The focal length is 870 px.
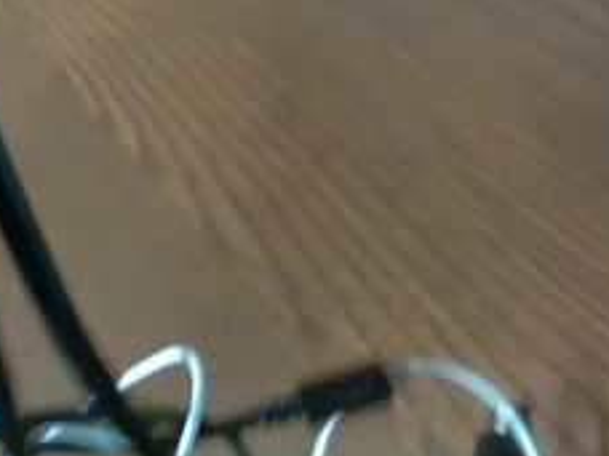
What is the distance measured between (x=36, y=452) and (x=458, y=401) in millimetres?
227

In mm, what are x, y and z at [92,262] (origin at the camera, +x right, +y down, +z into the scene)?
(-126, 20, 507)

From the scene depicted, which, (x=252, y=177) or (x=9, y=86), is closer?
(x=252, y=177)

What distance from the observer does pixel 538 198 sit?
41.2 centimetres

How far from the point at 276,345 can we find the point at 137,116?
7.85 inches

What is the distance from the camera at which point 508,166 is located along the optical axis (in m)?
0.42

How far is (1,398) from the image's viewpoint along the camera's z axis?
0.48 m

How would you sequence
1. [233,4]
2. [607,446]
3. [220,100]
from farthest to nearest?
[233,4] > [220,100] > [607,446]

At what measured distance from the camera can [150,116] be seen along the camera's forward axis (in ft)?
1.79

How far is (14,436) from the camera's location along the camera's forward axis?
46.9cm

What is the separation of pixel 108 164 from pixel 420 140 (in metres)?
0.20

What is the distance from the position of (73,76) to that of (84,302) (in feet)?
0.62

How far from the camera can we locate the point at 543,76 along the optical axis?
1.444 feet

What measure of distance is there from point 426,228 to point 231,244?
0.10 metres

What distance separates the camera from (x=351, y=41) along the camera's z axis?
501 millimetres

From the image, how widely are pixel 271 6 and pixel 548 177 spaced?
21.1 cm

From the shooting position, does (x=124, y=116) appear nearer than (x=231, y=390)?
No

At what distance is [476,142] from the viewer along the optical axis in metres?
0.44

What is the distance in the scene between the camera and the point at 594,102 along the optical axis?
42.3cm

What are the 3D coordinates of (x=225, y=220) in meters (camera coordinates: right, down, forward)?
(-0.044, -0.004, 0.480)

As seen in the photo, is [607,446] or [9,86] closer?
[607,446]

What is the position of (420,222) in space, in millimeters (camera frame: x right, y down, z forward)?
(51, -2, 429)

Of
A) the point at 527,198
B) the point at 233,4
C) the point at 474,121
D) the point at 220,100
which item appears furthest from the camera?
the point at 233,4
